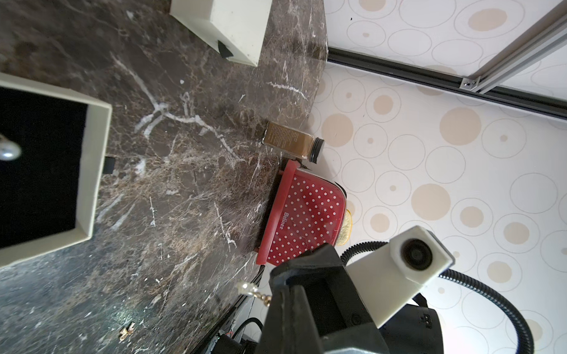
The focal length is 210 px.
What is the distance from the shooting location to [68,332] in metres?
0.16

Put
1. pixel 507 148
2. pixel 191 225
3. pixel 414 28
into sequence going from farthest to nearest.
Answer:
pixel 507 148, pixel 414 28, pixel 191 225

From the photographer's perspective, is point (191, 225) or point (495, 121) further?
point (495, 121)

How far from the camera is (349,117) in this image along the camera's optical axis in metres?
0.69

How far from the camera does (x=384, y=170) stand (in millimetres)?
668

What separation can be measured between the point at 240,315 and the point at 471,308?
681mm

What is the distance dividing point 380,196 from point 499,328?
1.561 feet

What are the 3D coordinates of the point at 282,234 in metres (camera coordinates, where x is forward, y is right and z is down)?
(0.536, -0.003, 0.138)

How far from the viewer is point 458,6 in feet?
1.33

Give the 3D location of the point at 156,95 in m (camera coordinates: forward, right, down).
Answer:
(0.167, -0.101, -0.061)

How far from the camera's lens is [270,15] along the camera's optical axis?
27.9 centimetres

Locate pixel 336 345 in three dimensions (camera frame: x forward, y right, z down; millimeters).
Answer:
(110, 28, 84)

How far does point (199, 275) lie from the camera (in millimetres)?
328

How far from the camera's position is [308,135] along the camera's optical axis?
1.177 ft

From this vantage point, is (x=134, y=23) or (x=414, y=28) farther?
(x=414, y=28)

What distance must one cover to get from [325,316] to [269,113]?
1.002ft

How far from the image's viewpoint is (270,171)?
483mm

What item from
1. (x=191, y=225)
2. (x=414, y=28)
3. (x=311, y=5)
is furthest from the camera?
(x=414, y=28)

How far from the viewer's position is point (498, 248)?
0.59 m

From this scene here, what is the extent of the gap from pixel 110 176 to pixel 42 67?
2.76 inches

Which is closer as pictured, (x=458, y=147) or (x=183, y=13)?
(x=183, y=13)

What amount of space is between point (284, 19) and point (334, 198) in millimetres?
360

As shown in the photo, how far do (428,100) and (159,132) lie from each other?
0.74 m
